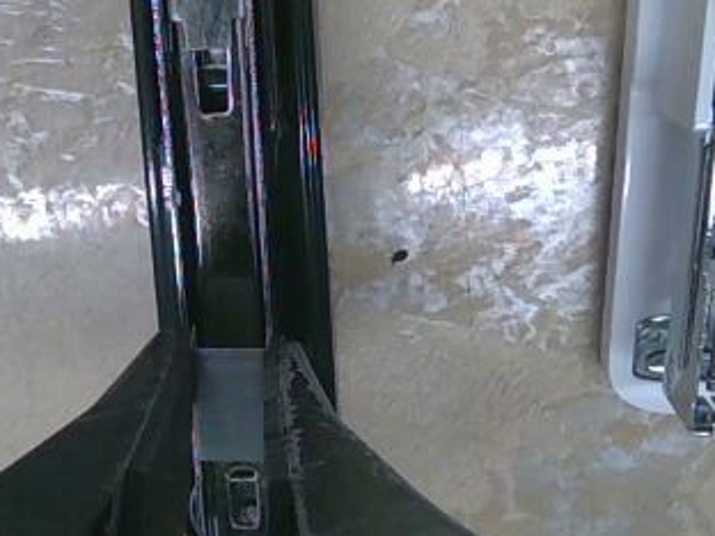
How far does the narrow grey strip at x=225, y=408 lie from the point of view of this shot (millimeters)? roughly 155 millimeters
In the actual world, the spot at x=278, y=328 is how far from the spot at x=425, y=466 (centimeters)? roughly 6.3 centimeters
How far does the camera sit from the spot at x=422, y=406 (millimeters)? roughly 194 millimeters
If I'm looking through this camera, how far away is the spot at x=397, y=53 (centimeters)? roughly 16.4 centimeters
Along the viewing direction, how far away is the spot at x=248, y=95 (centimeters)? roughly 13.8 centimeters
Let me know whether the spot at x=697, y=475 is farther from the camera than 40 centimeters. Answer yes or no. no
